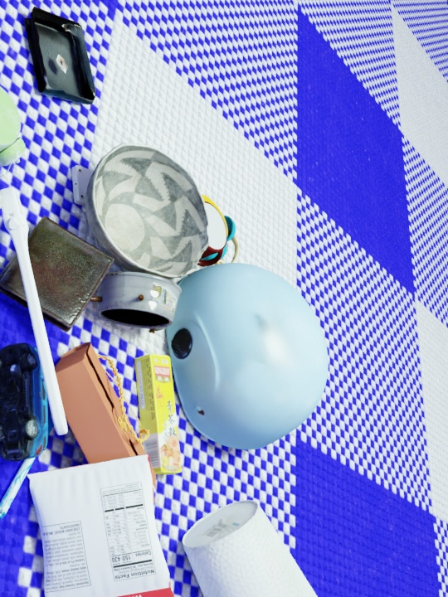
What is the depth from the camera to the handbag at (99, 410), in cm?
84.6
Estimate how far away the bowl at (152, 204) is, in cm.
95.9
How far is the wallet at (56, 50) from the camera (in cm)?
98.9
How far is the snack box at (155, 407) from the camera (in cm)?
94.8
